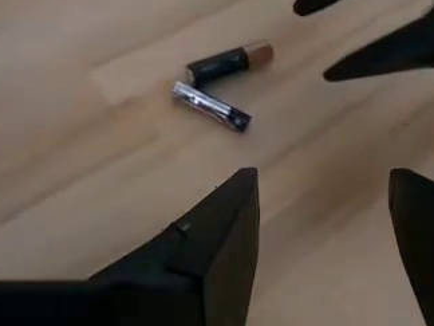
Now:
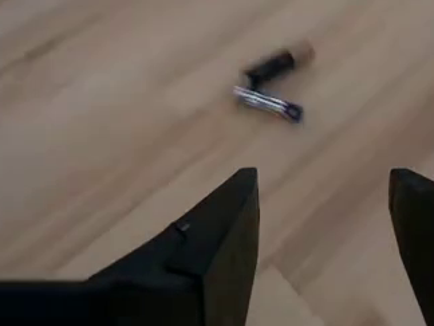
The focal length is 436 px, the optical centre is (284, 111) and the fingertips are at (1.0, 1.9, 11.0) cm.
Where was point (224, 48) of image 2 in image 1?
[168, 36]
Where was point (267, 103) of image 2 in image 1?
[211, 106]
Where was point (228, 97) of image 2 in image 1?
[166, 92]
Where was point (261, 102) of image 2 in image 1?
[204, 104]
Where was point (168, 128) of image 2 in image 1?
[91, 115]
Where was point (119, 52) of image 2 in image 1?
[41, 21]
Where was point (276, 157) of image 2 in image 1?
[217, 164]
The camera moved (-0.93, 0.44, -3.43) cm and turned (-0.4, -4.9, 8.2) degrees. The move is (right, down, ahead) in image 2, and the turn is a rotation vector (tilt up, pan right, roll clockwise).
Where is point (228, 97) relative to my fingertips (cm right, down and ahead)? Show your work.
In image 1: (166, 92)
Lens distortion: small
Corrected for the turn = (166, 92) rotated by (0.4, 4.9, -8.2) degrees = (203, 103)
Disparity in x = 203 − 228 = -25 px
Pixels from centre = 203 − 284 = -81 px
Depth = (focal length × move right − pixels from centre × move ahead) / disparity = (436 × (-0.93) − (-81) × (-3.43)) / (-25) = (-405.48 − 277.83) / (-25) = -683.31 / (-25) = 27.3 cm
Right of the camera = (x − centre x) × depth / focal length = (228 − 284) × 27.3 / 436 = -3.5 cm
Down from the camera = (y − centre y) × depth / focal length = (97 − 111) × 27.3 / 436 = -0.9 cm
From the fingertips = (right, down, depth) − fingertips = (-3.5, -0.9, 27.3) − (1.0, 1.9, 11.0) = (-4.5, -2.8, 16.3) cm
Would the fingertips close on that exact spot? no
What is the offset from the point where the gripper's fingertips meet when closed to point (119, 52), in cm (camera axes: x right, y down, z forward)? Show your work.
In image 1: (41, 21)
Lens distortion: small
Corrected for the turn = (41, 21) rotated by (0.4, 4.9, -8.2) degrees = (77, 53)
Disparity in x = 77 − 119 = -42 px
Pixels from centre = 77 − 284 = -207 px
Depth = (focal length × move right − pixels from centre × move ahead) / disparity = (436 × (-0.93) − (-207) × (-3.43)) / (-42) = (-405.48 − 710.01) / (-42) = -1115.49 / (-42) = 26.6 cm
Right of the camera = (x − centre x) × depth / focal length = (119 − 284) × 26.6 / 436 = -10.1 cm
Down from the camera = (y − centre y) × depth / focal length = (52 − 111) × 26.6 / 436 = -3.6 cm
From the fingertips = (right, down, depth) − fingertips = (-10.1, -3.6, 26.6) − (1.0, 1.9, 11.0) = (-11.1, -5.5, 15.6) cm
Would the fingertips close on that exact spot? no
